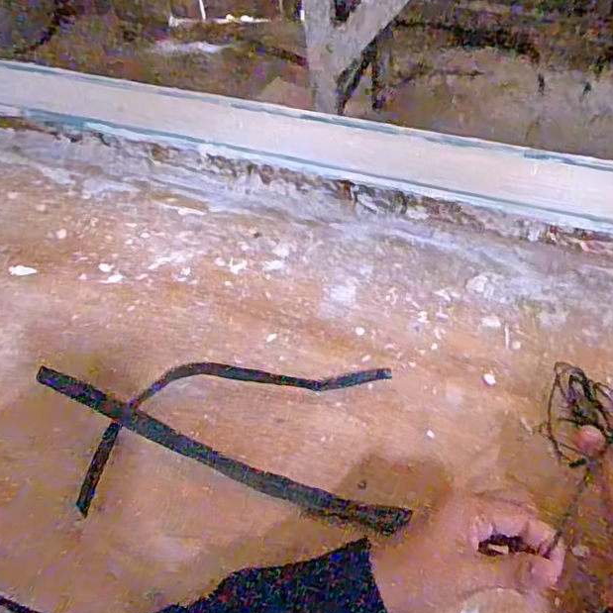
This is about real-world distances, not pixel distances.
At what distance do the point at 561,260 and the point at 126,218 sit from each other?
0.49 m

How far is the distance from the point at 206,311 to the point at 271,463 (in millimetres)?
184

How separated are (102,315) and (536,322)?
43.3cm

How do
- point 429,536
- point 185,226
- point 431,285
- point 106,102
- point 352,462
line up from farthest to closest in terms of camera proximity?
point 106,102 > point 185,226 > point 431,285 > point 352,462 > point 429,536

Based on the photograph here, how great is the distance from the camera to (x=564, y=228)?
596mm

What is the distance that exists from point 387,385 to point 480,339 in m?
0.10

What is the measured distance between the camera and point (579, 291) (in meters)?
0.57

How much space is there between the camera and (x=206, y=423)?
509 millimetres

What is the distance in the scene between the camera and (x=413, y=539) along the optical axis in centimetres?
42.8

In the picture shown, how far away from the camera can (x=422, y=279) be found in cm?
60.3

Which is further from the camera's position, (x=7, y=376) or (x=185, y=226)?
(x=185, y=226)

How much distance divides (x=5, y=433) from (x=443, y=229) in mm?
477

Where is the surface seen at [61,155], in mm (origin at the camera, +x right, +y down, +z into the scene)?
(-338, -208, 818)

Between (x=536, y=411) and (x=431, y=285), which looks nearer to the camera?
(x=536, y=411)

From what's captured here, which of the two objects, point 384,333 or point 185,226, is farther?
point 185,226

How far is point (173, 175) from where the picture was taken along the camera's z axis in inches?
29.32

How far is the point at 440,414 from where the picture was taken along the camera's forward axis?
1.639ft

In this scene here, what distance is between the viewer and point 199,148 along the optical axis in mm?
711

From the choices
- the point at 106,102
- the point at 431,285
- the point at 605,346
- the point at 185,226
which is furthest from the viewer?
the point at 106,102

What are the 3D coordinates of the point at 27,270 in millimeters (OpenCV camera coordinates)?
(-309, -39, 652)

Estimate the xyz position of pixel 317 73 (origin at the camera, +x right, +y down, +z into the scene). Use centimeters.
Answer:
(3.1, -64.9, 164.4)

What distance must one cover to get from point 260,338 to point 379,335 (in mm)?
115

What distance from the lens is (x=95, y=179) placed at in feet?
2.47
